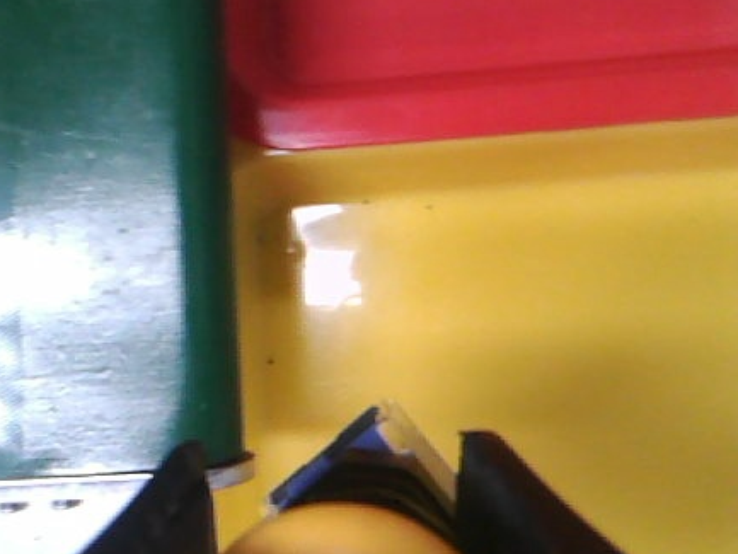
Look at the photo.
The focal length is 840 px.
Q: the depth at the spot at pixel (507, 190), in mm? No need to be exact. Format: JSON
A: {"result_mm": 257}
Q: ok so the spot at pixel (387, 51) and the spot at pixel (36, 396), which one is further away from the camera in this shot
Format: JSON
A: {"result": "spot at pixel (387, 51)"}
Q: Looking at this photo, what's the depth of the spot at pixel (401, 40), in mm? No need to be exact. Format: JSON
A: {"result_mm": 261}
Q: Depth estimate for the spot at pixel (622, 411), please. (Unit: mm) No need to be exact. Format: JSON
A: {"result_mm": 260}
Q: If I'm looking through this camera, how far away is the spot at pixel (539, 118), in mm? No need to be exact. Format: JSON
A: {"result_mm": 228}
